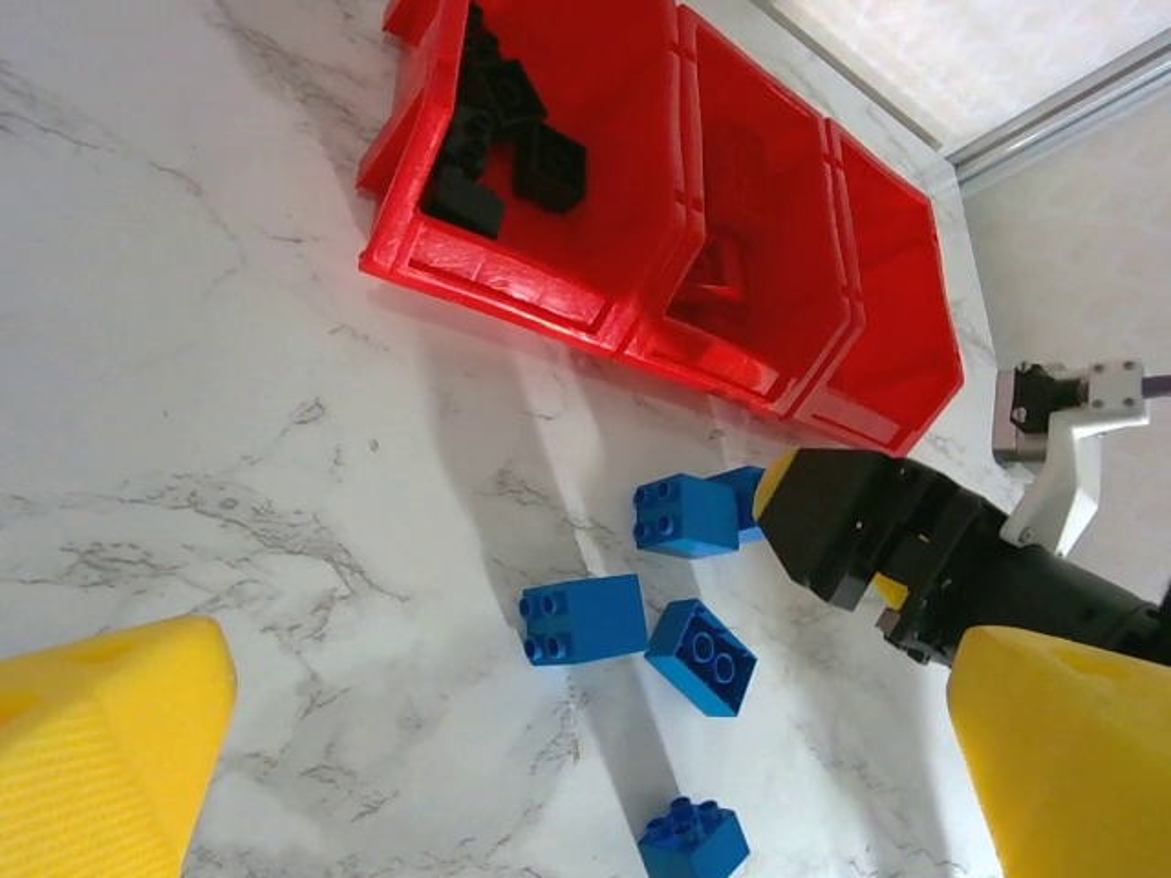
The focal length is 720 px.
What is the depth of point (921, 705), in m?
0.458
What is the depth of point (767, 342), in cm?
40.4
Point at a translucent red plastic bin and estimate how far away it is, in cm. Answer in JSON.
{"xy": [745, 256], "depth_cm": 42.8}
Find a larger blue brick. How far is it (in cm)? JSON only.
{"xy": [698, 653], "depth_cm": 33.2}
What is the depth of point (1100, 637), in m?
0.221
